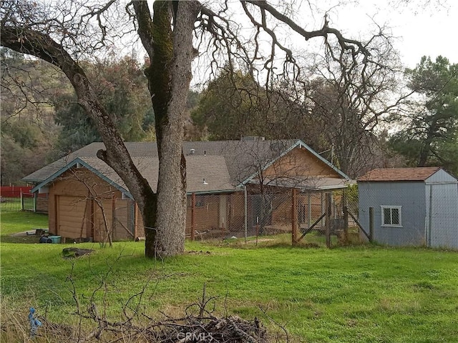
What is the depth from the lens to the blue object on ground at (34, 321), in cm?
537.1
